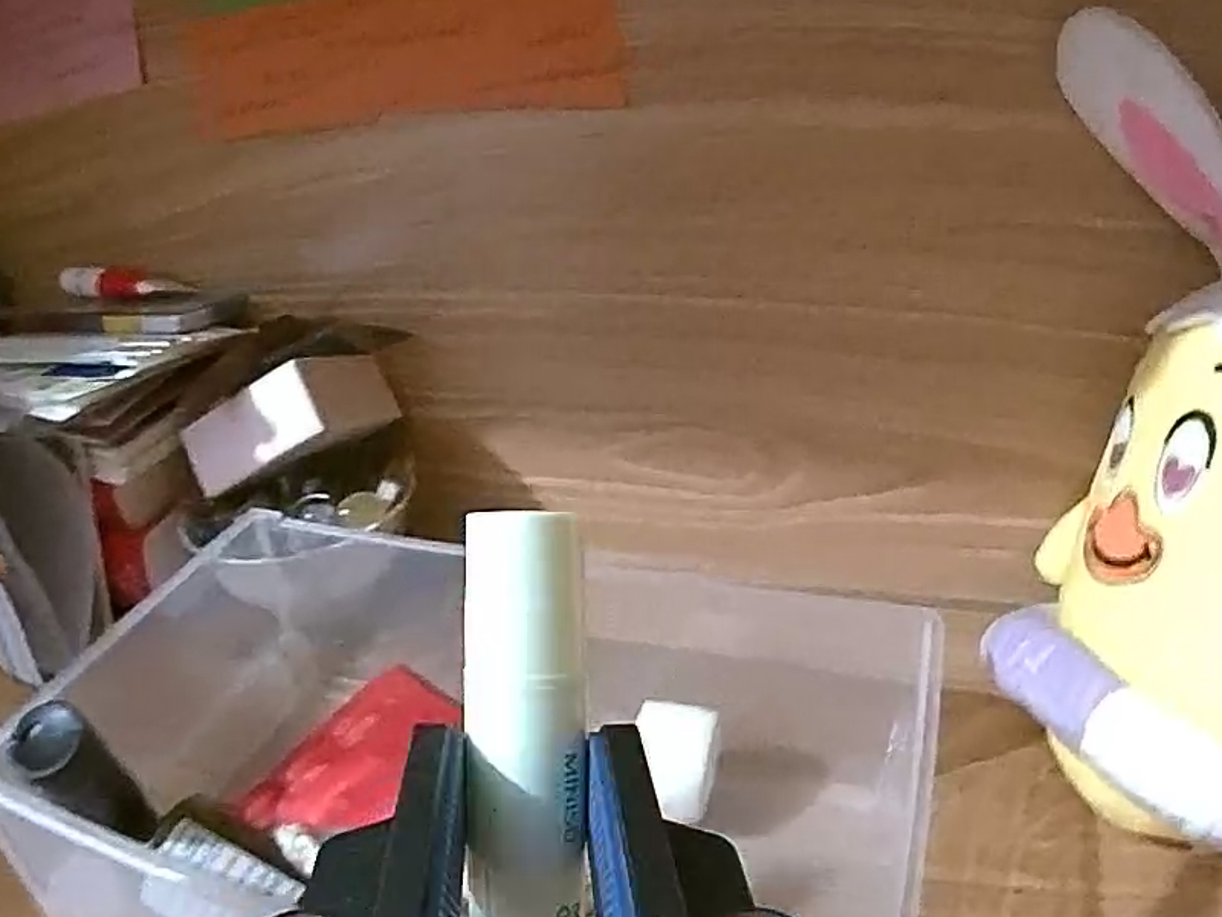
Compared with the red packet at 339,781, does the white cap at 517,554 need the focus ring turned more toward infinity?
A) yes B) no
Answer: B
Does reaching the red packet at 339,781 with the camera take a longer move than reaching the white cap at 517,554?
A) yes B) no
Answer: A
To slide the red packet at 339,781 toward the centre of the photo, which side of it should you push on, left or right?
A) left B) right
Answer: A
